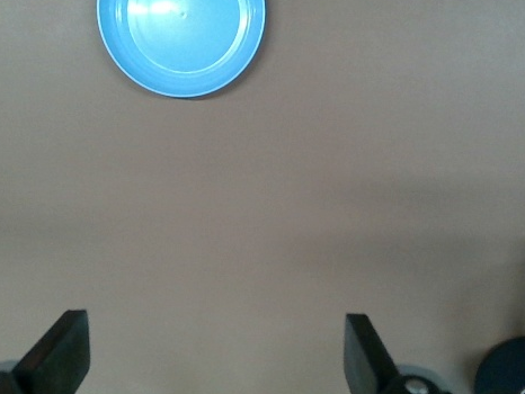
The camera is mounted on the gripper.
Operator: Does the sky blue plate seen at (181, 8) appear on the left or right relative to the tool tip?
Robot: left
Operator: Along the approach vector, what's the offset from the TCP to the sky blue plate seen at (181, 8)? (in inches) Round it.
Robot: I'd say 15 inches.
